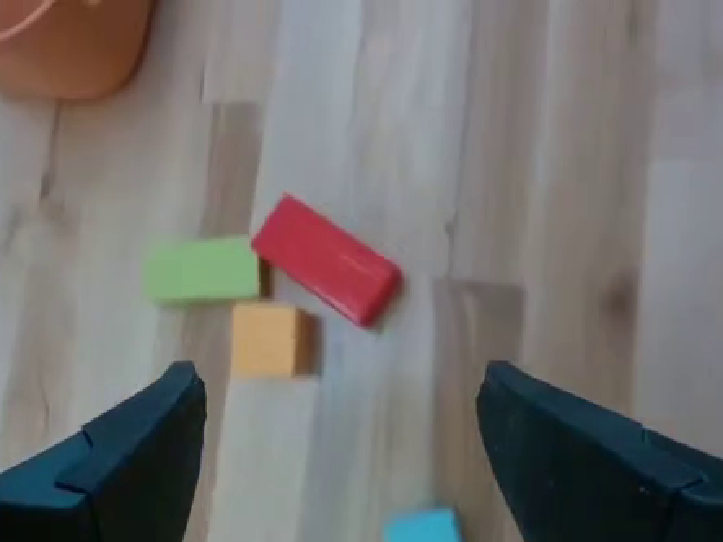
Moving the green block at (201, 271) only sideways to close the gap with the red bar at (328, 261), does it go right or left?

right

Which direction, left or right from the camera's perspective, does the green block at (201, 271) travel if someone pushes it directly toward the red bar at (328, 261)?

right

